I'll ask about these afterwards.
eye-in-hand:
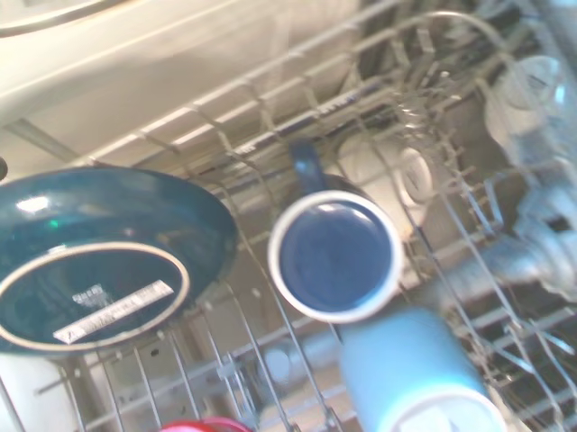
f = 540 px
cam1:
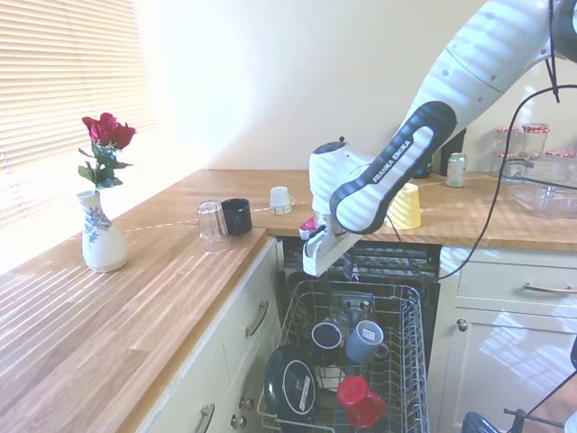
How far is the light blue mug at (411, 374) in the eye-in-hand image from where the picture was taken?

approx. 32.3 cm

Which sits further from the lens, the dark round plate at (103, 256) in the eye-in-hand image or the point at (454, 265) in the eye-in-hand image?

the point at (454, 265) in the eye-in-hand image

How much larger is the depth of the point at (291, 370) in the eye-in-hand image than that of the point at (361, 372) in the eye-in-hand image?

approx. 8.5 cm

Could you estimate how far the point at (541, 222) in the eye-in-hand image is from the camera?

approx. 37.3 cm

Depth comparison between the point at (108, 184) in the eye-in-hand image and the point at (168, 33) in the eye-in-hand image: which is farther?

the point at (168, 33) in the eye-in-hand image

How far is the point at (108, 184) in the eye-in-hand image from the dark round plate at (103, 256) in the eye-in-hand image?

approx. 5.0 cm

